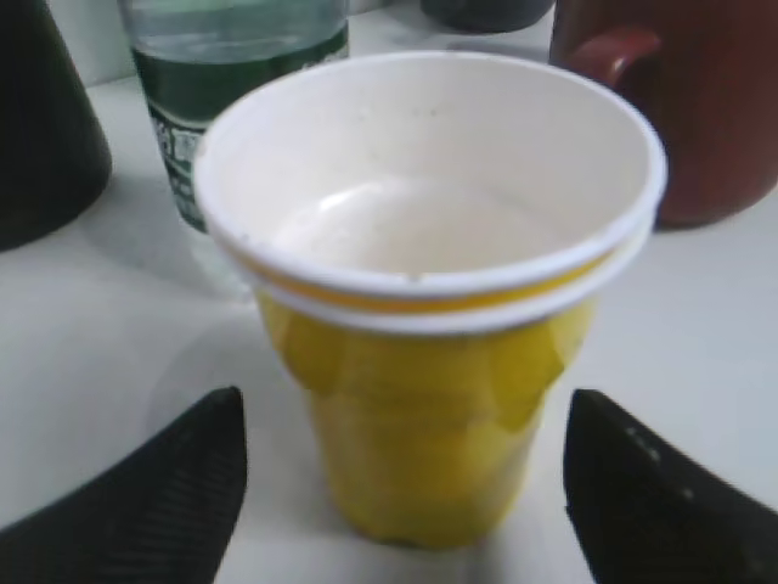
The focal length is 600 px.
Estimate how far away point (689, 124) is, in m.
0.185
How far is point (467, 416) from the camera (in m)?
0.094
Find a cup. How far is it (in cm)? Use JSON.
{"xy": [426, 213], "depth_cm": 12.9}
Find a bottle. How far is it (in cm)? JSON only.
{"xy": [55, 157], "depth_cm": 21.8}
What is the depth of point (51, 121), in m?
0.215
